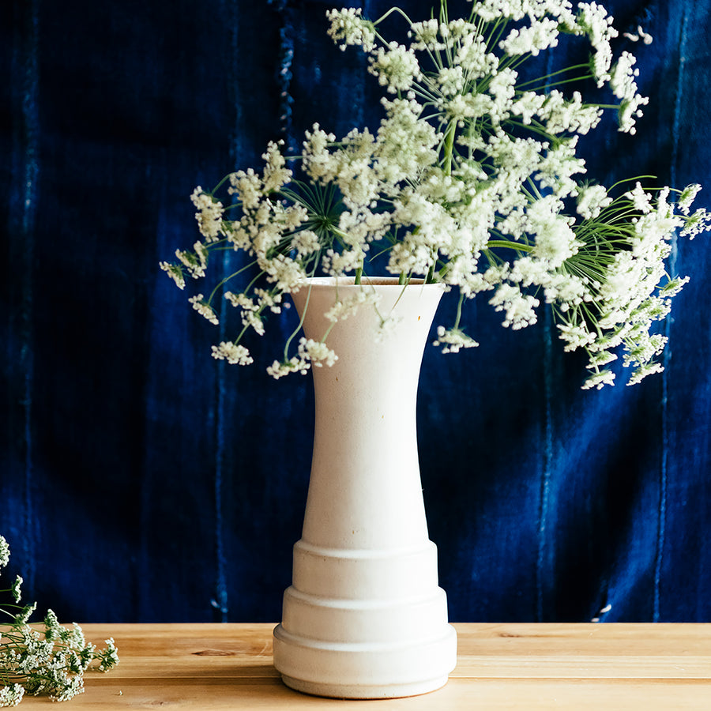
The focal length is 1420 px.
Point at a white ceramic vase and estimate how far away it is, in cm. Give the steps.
Location: (365, 513)
Opposite edges: (362, 696), (368, 282)
Apparent size = sqrt((368 - 362)^2 + (696 - 282)^2) = 414 px
Real size ≈ 25.2 cm
Depth = focal length * real size / apparent size = 1420 * 25.2 / 414 = 86.4 cm
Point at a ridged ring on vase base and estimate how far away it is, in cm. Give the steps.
Location: (364, 665)
Opposite edges: (274, 663), (454, 665)
Apparent size = sqrt((454 - 274)^2 + (665 - 663)^2) = 180 px
Real size ≈ 10.9 cm
Depth = focal length * real size / apparent size = 1420 * 10.9 / 180 = 86.0 cm
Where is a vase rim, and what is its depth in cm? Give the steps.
Location: (365, 281)
Opposite edges: (303, 281), (442, 284)
Apparent size = sqrt((442 - 303)^2 + (284 - 281)^2) = 139 px
Real size ≈ 8.7 cm
Depth = focal length * real size / apparent size = 1420 * 8.7 / 139 = 88.9 cm
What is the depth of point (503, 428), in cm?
117.3
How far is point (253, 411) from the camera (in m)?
1.175
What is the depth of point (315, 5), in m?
1.139
